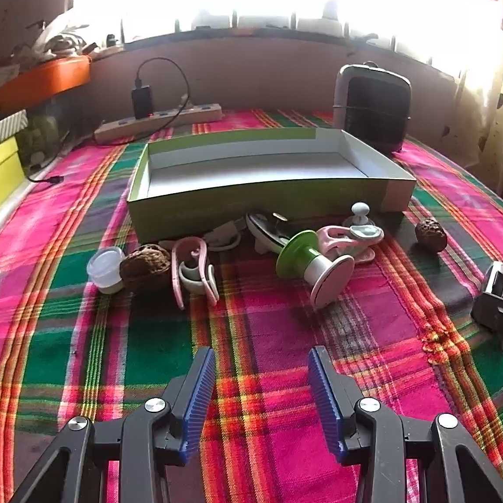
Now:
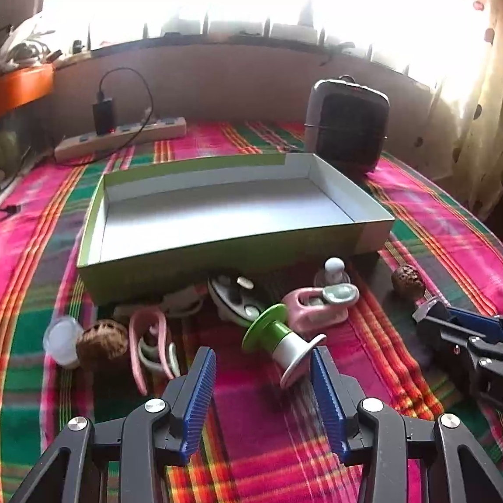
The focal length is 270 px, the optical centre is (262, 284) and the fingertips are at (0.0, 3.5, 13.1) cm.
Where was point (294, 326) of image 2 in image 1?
[324, 256]
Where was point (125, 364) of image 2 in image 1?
[166, 282]
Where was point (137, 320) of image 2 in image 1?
[179, 246]
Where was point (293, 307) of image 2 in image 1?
[322, 239]
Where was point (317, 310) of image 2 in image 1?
[345, 242]
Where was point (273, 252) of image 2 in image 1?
[307, 199]
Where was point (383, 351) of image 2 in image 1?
[409, 289]
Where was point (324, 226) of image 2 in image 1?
[352, 178]
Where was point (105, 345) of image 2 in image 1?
[149, 261]
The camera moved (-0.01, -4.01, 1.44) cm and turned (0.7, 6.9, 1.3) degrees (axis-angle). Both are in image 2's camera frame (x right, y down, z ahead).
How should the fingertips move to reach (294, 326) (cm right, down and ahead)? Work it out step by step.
Same point in image 1: (324, 256)
Lens distortion: small
Corrected for the turn = (324, 256) rotated by (-0.7, -6.9, -1.3) degrees = (290, 259)
Shift in y = 259 - 326 = -67 px
Pixels from centre = 259 - 284 = -25 px
Depth = (focal length · move down - pixels from centre · move ahead) / shift = (270 · (-4.01) - (-25) · 1.44) / (-67) = (-1082.7 - (-36)) / (-67) = -1046.7 / (-67) = 15.6 cm
Right of the camera = (x - centre x) · depth / focal length = (294 - 262) · 15.6 / 270 = 1.8 cm
Down from the camera = (y - centre y) · depth / focal length = (326 - 284) · 15.6 / 270 = 2.4 cm
From the fingertips = (right, down, depth) - fingertips = (1.8, 2.4, 15.6) - (0.0, 3.5, 13.1) = (1.8, -1.1, 2.5) cm
Between the fingers? no
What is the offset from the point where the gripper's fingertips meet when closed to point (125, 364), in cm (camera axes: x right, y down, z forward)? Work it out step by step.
Same point in image 1: (166, 282)
Lens distortion: too large to triangulate
Depth ≈ 12.5 cm
Right of the camera ≈ -7.2 cm
Down from the camera ≈ 4.2 cm
From the fingertips = (right, down, depth) - fingertips = (-7.2, 4.2, 12.5) - (0.0, 3.5, 13.1) = (-7.2, 0.7, -0.6) cm
Between the fingers? no
